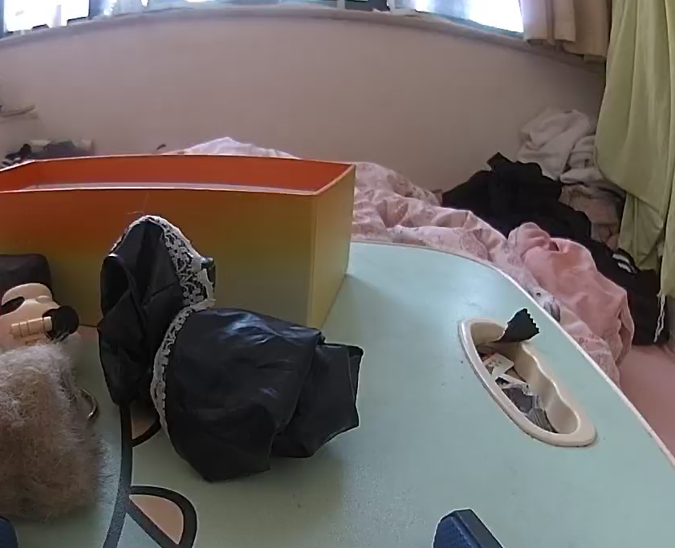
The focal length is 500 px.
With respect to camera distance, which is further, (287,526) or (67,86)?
(67,86)

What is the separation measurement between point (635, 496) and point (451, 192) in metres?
1.16

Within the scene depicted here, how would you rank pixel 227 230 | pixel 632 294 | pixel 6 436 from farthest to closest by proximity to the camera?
1. pixel 632 294
2. pixel 227 230
3. pixel 6 436

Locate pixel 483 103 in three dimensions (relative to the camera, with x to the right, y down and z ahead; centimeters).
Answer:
(44.1, -50.5, 135.8)

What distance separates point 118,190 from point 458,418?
0.16m

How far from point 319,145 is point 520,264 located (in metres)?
0.91

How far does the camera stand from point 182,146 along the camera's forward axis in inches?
57.46

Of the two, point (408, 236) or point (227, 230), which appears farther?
point (408, 236)

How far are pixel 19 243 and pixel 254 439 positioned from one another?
0.16 m

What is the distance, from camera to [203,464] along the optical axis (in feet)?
0.41

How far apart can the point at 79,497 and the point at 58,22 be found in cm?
178.6

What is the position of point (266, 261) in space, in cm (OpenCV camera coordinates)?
(-2.7, -0.5, 18.9)

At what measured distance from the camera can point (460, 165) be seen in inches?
55.49

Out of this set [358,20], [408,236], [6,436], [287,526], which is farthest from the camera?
[358,20]

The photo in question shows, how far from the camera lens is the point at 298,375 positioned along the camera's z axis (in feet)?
0.42

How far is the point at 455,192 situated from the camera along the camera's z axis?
4.102 feet

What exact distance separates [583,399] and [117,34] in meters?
1.62

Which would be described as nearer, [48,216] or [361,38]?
[48,216]

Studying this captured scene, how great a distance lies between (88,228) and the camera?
193mm

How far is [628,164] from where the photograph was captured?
1003 mm

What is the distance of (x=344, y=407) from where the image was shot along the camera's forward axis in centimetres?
13.4

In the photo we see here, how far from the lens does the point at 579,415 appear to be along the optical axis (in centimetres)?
18.0

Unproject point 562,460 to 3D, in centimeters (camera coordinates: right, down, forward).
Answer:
(8.3, 6.0, 15.6)
